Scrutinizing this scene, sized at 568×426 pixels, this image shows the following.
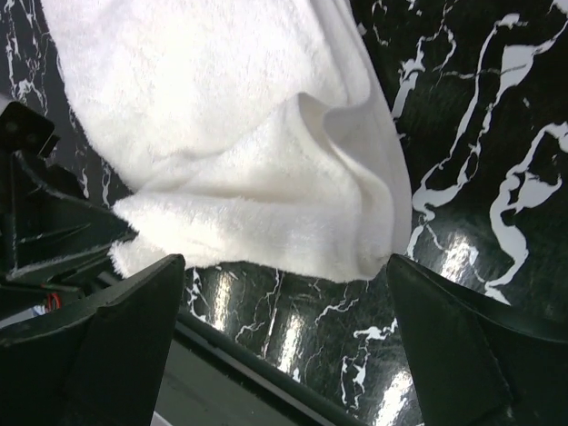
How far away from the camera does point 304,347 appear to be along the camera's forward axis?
27.4 centimetres

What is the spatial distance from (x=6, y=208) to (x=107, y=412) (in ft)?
0.719

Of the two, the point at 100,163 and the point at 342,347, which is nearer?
the point at 342,347

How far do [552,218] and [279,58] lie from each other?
16.7 cm

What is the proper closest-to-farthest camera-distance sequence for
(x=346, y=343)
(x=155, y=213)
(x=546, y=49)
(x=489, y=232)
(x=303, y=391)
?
(x=546, y=49) → (x=489, y=232) → (x=155, y=213) → (x=346, y=343) → (x=303, y=391)

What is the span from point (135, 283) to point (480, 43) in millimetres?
185

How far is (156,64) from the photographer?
0.785ft

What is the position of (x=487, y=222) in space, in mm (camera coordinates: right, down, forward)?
(109, 5, 187)

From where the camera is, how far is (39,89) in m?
0.369

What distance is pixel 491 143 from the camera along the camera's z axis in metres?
0.177

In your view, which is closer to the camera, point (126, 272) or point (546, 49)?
point (546, 49)

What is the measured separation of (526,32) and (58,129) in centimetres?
40.4

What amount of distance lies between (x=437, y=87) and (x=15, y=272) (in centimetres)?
27.6

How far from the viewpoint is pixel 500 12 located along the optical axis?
0.163m

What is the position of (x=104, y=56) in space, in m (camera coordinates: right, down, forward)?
(-0.124, -0.108, 0.245)

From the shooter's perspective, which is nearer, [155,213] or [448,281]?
[448,281]

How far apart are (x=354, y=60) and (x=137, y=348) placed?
0.559 feet

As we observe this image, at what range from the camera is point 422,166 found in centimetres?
19.7

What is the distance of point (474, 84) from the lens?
0.175 meters

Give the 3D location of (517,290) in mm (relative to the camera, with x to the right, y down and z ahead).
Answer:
(126, 42, 187)

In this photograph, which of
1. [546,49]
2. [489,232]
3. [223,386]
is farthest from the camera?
[223,386]

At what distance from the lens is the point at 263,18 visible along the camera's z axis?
20.5 centimetres

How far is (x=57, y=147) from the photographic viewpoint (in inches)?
14.91
